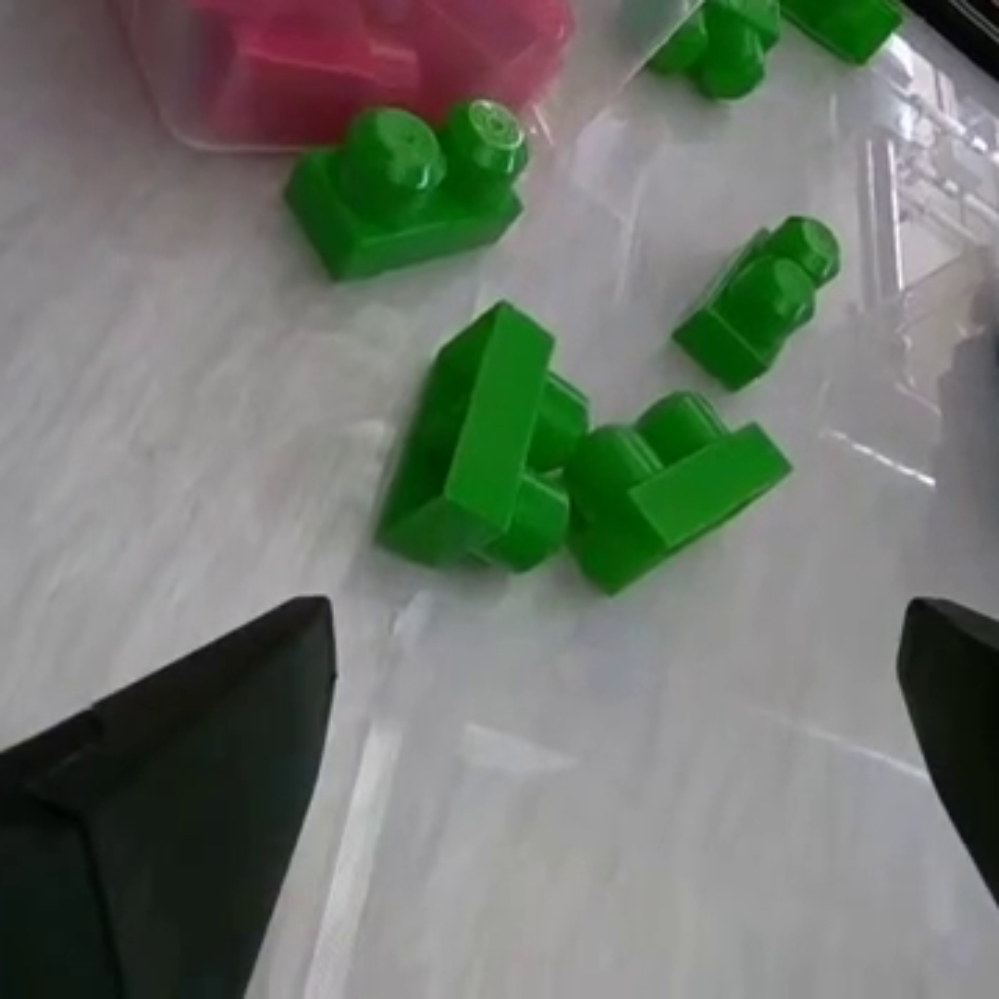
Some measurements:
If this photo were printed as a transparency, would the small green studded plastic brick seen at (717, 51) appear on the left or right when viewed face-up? Right.
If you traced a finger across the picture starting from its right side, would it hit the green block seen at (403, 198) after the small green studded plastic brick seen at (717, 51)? Yes.
